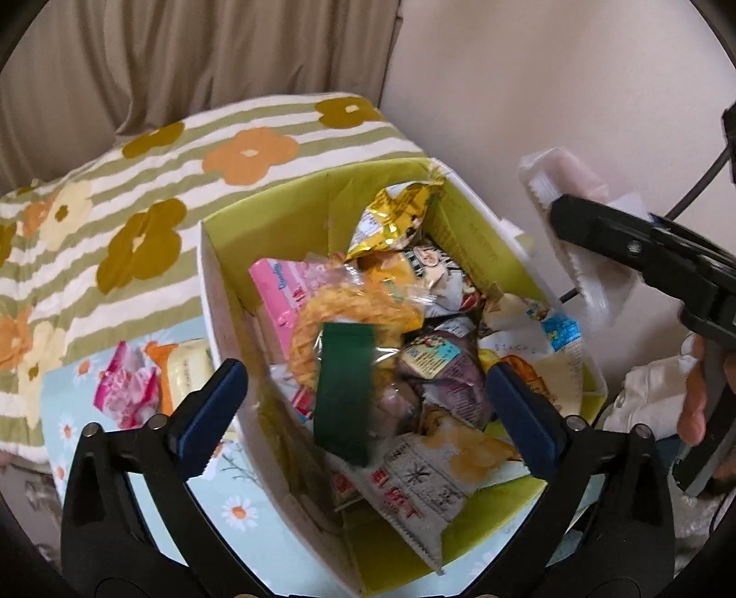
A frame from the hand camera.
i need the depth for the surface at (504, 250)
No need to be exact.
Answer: Close to 24 cm.
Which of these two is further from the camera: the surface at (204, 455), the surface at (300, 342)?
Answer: the surface at (300, 342)
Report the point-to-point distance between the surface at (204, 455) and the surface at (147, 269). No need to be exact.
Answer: The distance is about 61 cm.
